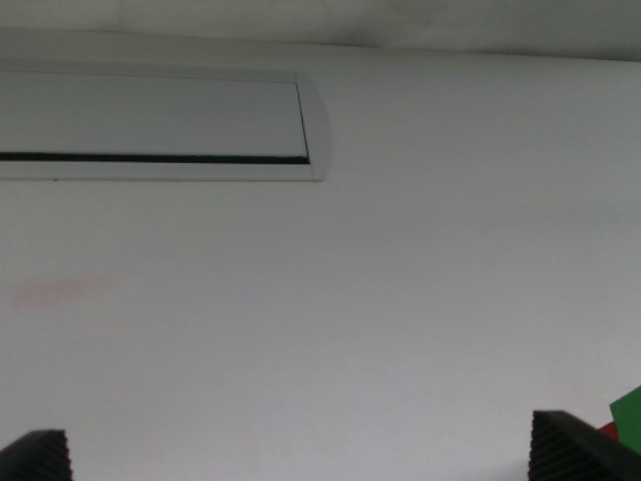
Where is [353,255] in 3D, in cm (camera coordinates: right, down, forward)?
(2.3, 1.1, 42.3)

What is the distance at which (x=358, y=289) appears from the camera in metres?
0.41

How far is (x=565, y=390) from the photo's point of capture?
388 millimetres

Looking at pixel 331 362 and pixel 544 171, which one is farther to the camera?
pixel 544 171

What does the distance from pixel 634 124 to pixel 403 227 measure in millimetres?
258

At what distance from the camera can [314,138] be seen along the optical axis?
1.576 ft

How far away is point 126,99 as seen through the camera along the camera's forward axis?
47.1 centimetres

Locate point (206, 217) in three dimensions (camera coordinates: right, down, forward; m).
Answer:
(-0.080, -0.016, 0.422)

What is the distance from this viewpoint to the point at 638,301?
17.12 inches

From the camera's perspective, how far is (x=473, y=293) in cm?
42.0

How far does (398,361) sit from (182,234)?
0.17 meters

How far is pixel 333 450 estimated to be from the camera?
0.35 metres

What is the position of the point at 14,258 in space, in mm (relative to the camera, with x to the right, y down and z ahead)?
(-193, 11, 384)

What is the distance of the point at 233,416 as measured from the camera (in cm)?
35.0

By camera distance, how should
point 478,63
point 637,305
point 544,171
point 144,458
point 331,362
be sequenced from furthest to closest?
1. point 478,63
2. point 544,171
3. point 637,305
4. point 331,362
5. point 144,458

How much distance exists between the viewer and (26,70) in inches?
18.54

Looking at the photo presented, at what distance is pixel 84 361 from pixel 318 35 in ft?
1.13

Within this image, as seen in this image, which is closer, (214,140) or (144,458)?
(144,458)

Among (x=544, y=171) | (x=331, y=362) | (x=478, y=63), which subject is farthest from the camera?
(x=478, y=63)

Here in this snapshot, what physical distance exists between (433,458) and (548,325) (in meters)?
0.13

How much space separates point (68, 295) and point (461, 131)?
32.9 centimetres

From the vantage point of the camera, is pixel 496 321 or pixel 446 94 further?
pixel 446 94

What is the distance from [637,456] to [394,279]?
32.5 centimetres
